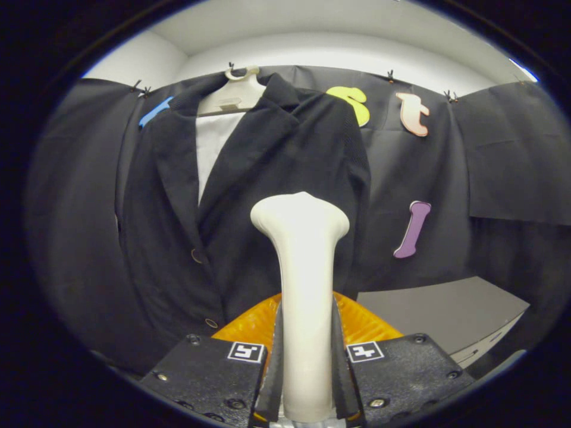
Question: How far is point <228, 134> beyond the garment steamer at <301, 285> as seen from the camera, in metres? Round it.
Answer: 0.12 metres.

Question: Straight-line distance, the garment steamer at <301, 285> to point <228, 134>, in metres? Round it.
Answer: 0.24 metres.

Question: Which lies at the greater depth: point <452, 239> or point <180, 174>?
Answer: Point <452, 239>.

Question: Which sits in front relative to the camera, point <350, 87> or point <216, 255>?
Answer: Point <216, 255>.

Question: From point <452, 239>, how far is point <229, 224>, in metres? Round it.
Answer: 0.98 metres.

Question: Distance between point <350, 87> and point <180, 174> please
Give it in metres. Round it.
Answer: 0.87 metres.

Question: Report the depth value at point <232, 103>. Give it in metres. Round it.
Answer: 0.25 metres.

